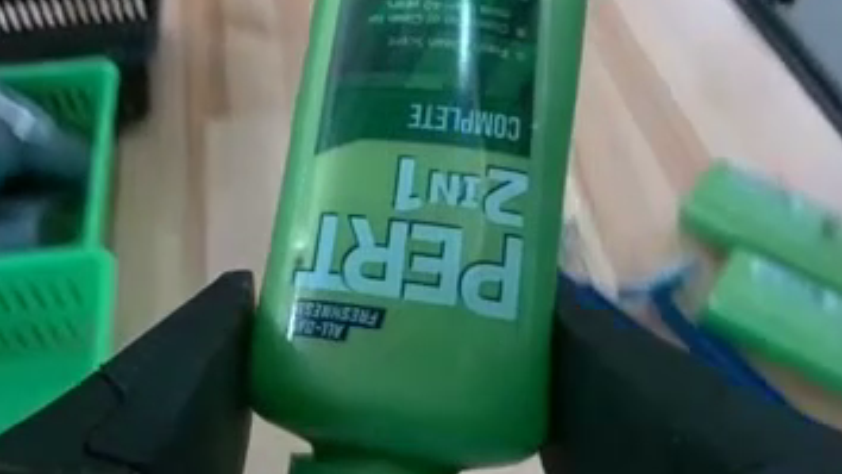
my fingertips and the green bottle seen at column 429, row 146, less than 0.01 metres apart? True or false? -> false
